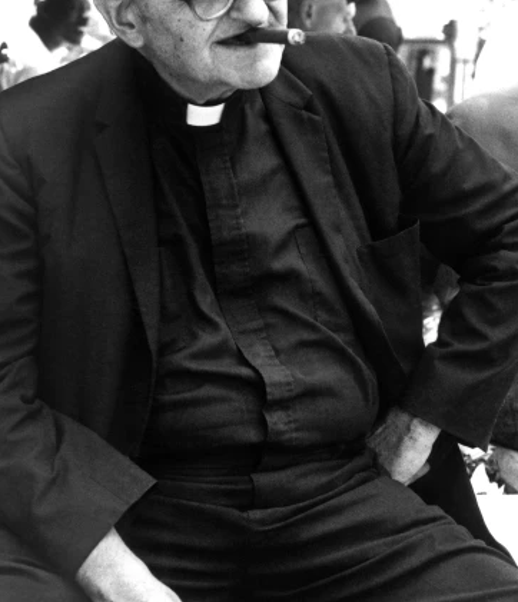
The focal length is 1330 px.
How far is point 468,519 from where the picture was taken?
8.12 ft

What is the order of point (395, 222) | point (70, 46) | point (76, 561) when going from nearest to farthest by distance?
point (76, 561) < point (395, 222) < point (70, 46)

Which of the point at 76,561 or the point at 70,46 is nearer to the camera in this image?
the point at 76,561

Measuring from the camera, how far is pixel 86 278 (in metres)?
2.18

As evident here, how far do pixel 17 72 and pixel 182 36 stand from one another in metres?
2.32

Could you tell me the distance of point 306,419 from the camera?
87.2 inches

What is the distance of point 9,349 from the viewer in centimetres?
217

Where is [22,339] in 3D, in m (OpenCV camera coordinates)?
(-0.39, 0.06, 2.18)

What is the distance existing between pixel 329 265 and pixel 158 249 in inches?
11.9

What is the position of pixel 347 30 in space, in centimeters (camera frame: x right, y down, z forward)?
(32, -99, 491)

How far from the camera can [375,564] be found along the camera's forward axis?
7.03 ft

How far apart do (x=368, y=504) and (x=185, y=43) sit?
0.82 meters

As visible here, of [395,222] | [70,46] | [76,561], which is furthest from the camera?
[70,46]

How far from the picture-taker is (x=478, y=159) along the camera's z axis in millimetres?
2411

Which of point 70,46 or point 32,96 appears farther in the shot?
point 70,46

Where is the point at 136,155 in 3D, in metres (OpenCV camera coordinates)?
(-0.20, -0.24, 2.24)

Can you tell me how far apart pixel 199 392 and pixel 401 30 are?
3531 millimetres

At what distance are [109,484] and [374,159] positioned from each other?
2.43 ft

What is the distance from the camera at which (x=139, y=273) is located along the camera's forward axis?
7.17 feet

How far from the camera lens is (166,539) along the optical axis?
219cm

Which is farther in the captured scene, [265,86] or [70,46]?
[70,46]

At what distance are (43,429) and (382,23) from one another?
10.5 ft

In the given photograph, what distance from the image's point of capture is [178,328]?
7.29 ft
